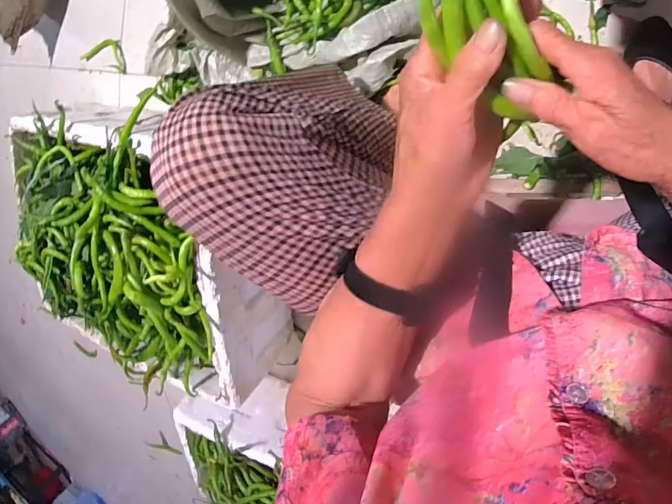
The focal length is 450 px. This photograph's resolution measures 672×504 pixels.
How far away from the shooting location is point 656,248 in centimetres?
26.9

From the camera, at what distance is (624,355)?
0.768ft

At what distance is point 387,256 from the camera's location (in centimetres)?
29.5

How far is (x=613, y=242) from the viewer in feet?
1.171

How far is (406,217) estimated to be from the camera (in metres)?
0.277

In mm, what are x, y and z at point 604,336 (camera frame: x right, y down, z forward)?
(166, 62, 250)

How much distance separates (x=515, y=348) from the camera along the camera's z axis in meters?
0.281

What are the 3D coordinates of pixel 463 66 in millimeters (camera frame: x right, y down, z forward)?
(68, -101, 225)

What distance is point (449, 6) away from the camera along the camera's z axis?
0.711ft

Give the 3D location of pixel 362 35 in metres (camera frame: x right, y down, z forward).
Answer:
(0.027, -0.295, 0.570)

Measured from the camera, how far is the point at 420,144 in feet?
0.816

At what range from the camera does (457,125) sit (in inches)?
9.32
